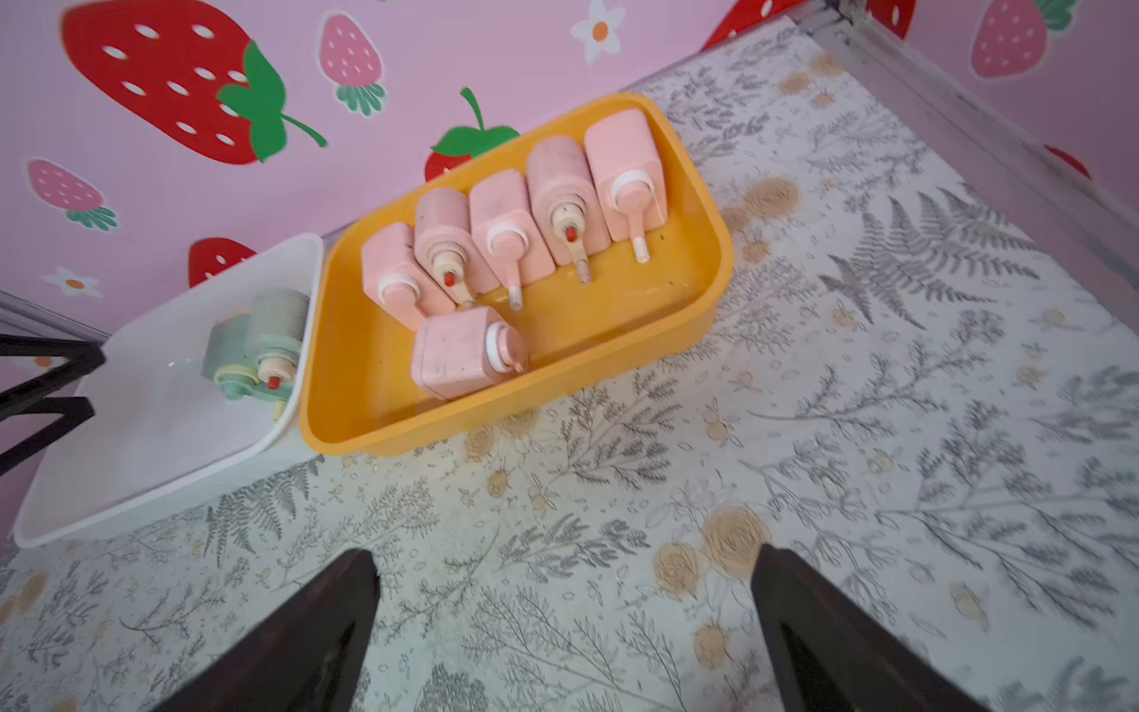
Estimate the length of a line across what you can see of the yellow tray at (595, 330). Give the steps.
True size ≈ 35.2 cm
Edges: (306, 374), (709, 193)
Size in pixels = sqrt((709 - 306)^2 + (374 - 193)^2) = 442 px
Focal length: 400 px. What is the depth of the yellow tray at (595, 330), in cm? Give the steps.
Distance from the camera = focal length * true size / size in pixels = 400 * 35.2 / 442 = 31.9 cm
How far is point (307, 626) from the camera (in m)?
0.074
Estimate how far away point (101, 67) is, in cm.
41.5
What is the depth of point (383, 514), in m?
0.342
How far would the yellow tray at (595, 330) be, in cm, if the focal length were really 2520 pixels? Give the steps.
Distance from the camera = focal length * true size / size in pixels = 2520 * 35.2 / 442 = 200.7 cm
